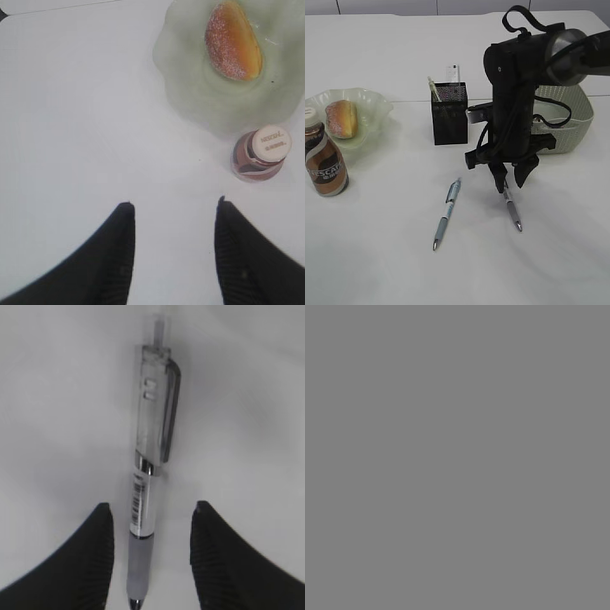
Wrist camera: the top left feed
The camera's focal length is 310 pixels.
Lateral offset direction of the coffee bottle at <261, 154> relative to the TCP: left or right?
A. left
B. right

B

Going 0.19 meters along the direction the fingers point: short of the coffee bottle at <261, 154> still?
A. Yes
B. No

B

